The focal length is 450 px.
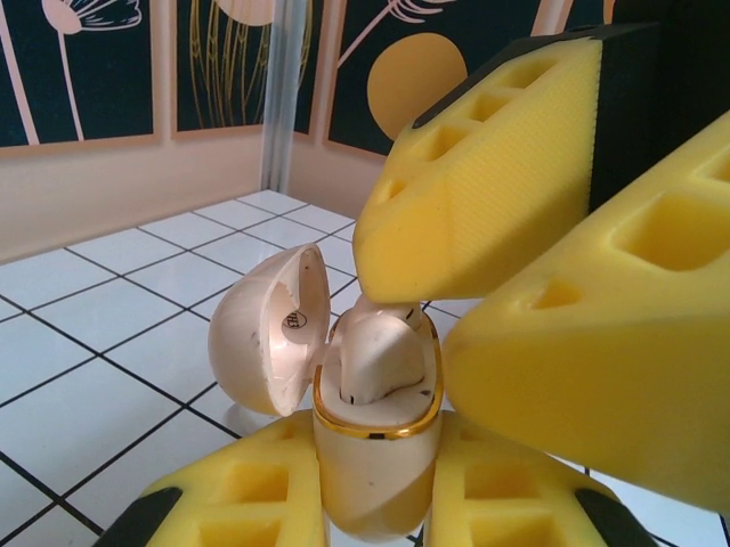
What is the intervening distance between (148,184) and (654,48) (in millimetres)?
698

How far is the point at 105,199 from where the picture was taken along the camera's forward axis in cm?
61.4

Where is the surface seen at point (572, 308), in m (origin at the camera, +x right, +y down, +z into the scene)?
(0.024, 0.004, 0.051)

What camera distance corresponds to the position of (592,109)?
0.296ft

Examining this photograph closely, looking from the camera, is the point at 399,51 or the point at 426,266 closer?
the point at 426,266

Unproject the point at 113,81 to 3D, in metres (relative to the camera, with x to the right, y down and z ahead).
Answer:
(-0.316, -0.247, 0.567)

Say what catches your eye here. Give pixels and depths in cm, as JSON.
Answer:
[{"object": "charging case", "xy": [376, 480], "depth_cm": 6.9}]

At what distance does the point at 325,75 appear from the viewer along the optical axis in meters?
0.809

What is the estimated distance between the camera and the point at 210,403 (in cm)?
36.1

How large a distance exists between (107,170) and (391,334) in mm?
649

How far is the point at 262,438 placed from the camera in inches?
2.95

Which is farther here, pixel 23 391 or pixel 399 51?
pixel 399 51

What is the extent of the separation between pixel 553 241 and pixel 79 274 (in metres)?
0.529

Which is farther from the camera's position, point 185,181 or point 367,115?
point 367,115

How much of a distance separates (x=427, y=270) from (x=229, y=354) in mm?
40

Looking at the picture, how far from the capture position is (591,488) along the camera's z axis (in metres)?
0.063

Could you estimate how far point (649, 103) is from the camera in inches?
3.79

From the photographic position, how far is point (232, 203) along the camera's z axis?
764mm
